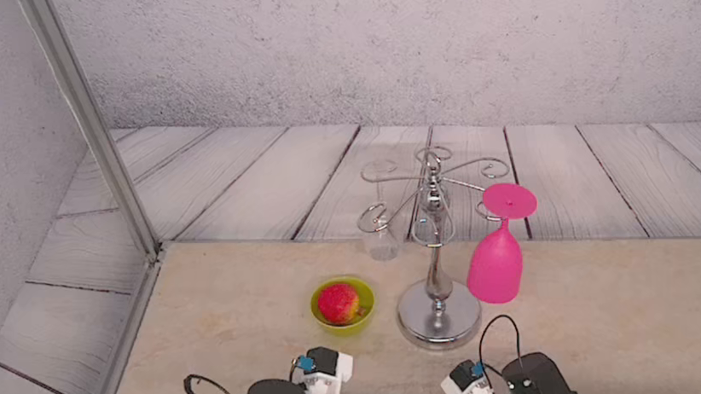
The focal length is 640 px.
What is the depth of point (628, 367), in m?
1.066
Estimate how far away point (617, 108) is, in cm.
105.5
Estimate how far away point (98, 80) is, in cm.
101.1
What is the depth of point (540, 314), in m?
1.133
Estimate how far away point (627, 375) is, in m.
1.042
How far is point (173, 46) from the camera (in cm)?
97.4
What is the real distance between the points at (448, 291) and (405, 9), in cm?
43.4
